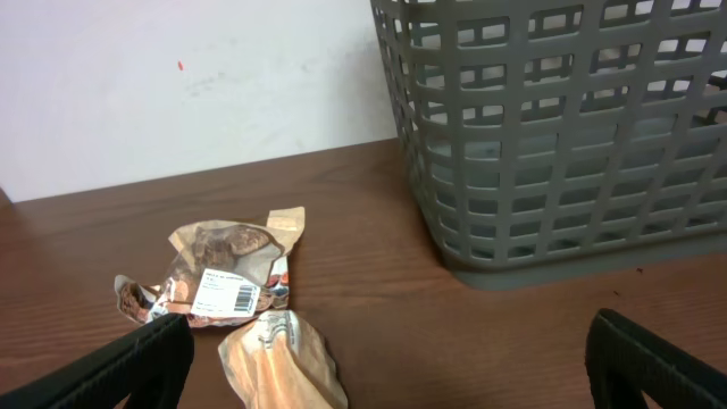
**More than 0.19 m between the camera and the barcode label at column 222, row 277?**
Yes

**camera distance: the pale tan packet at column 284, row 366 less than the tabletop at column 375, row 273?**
Yes

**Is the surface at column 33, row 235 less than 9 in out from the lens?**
No

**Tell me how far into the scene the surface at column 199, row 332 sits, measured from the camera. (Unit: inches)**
12.7 in

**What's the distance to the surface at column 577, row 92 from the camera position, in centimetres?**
20.0 cm

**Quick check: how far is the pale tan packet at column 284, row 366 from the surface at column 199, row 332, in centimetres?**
14.7 cm

